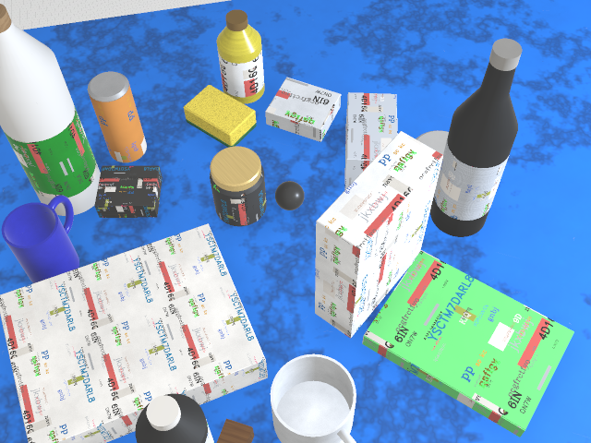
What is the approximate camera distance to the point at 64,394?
0.811 metres

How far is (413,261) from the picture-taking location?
3.055ft

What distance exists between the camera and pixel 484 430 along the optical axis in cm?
83.4

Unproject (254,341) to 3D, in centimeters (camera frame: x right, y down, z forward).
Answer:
(-4.7, 13.6, 84.2)

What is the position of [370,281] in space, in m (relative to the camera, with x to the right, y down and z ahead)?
(0.085, 0.067, 0.828)

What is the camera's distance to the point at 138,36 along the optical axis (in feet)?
3.943

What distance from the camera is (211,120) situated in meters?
1.055

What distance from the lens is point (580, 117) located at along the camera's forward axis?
109.3 centimetres

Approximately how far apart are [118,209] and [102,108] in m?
0.134

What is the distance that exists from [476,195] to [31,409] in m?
0.565

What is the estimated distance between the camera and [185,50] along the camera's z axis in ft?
3.880

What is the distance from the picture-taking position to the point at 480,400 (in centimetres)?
82.9

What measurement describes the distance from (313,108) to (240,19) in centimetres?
16.2

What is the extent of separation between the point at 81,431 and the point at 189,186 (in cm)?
37.3

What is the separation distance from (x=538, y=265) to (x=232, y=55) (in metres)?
0.506

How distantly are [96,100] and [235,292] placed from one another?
0.309 meters

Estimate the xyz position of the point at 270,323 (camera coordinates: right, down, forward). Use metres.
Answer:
(-0.031, 0.126, 0.914)

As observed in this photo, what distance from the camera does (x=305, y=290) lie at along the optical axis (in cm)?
93.9
